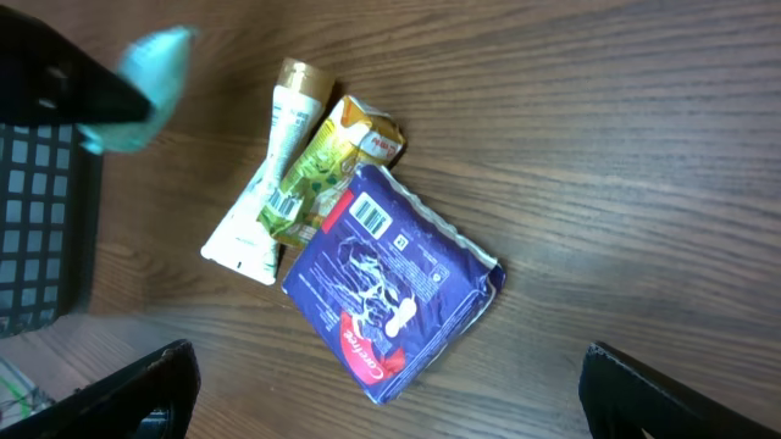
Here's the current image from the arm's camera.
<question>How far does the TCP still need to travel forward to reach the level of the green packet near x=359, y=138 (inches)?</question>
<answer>8.8 in</answer>
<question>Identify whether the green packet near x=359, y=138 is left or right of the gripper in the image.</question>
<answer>Left</answer>
